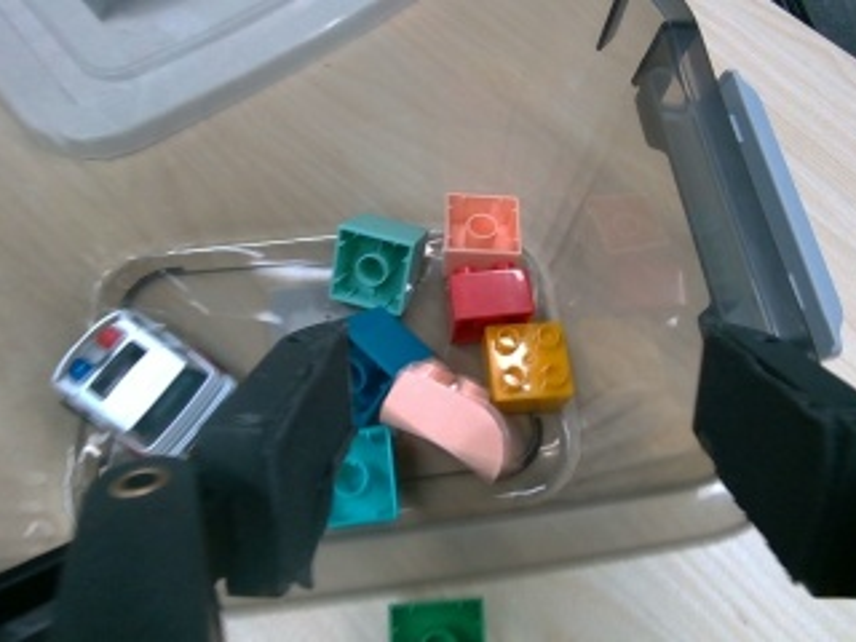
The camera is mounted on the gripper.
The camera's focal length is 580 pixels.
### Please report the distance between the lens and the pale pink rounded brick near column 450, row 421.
20.1 centimeters

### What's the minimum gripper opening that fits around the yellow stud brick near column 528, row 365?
3.3 centimeters

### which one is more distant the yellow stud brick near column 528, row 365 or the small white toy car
The yellow stud brick

